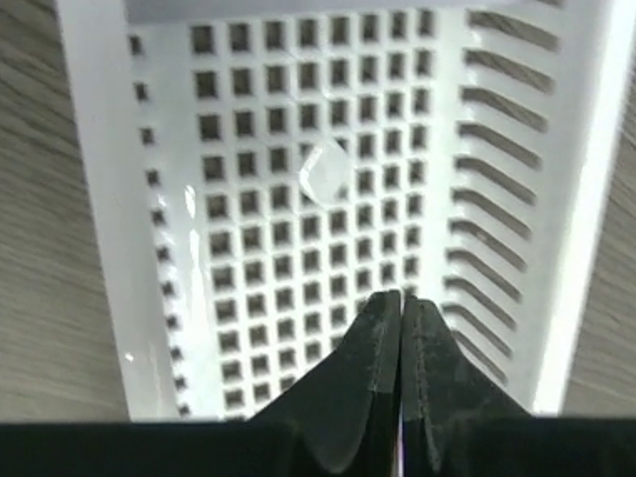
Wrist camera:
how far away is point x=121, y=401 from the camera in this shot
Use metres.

0.189 metres, roughly.

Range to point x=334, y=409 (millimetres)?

Its depth is about 86 millimetres.

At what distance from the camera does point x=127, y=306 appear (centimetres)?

The depth is 12.7 centimetres.

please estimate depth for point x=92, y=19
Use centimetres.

That's 10.4 centimetres.

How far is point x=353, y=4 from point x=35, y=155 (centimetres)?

I get 7.1 centimetres.

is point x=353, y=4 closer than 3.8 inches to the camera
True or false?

False.

